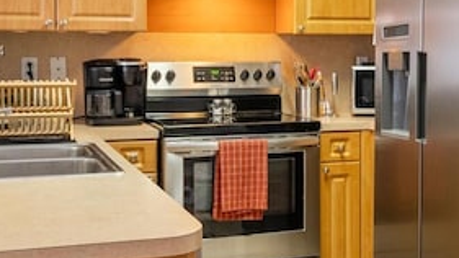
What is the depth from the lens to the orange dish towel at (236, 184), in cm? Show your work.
Edges: (239, 138), (239, 220)
Actual size across the view: about 38.5 cm
Size in pixels = 220 - 138 = 82 px
Focal length: about 790 px
Depth = focal length * actual size / size in pixels = 790 * 38.5 / 82 = 370.9 cm
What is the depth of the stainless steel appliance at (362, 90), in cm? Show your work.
Edges: (363, 65), (363, 115)
Actual size across the view: about 28.4 cm
Size in pixels = 115 - 65 = 50 px
Depth = focal length * actual size / size in pixels = 790 * 28.4 / 50 = 448.7 cm
